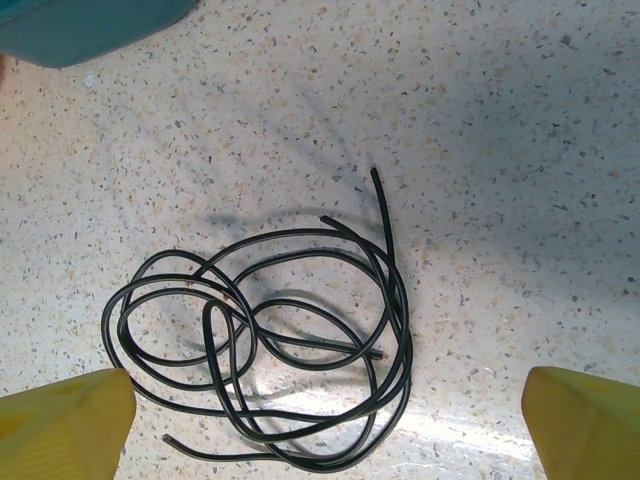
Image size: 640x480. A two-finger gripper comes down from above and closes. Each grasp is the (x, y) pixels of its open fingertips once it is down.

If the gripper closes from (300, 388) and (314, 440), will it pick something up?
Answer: Yes

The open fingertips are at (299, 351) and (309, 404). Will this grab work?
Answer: No

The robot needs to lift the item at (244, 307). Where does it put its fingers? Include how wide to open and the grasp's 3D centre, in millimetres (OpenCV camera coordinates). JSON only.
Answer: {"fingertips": [[205, 328], [339, 315]], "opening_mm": 72, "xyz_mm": [-26, 38, 190]}

